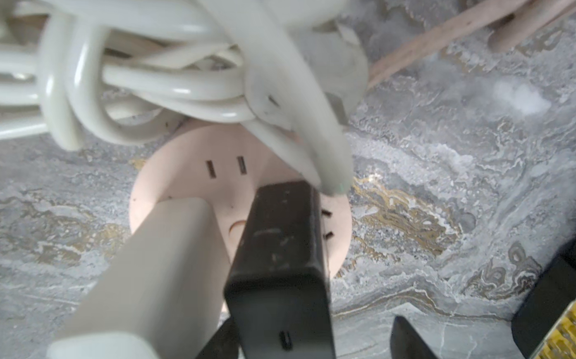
1. Where along the depth axis is the round pink socket at x=225, y=157, counting from the camera?
12.2 cm
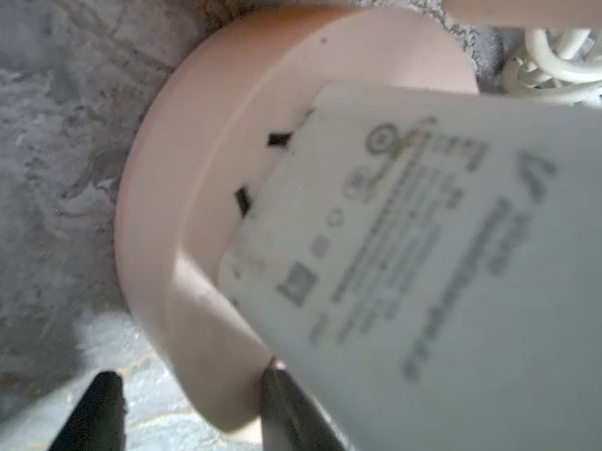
2. Where along the depth axis is the surface at x=309, y=121, counting from the camera?
8.0 cm
